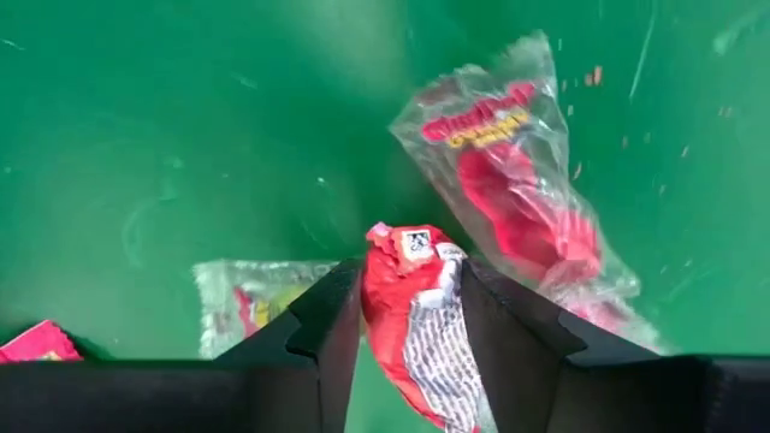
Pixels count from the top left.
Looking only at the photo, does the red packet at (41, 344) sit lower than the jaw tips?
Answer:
Yes.
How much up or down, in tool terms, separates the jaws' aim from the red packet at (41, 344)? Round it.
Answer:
That's 5 cm down, gripper frame.
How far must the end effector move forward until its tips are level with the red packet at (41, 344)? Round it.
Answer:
About 3 cm, forward only.
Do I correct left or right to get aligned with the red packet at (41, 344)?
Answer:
My answer: left.
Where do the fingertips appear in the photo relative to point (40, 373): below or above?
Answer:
In the photo, the fingertips are above point (40, 373).
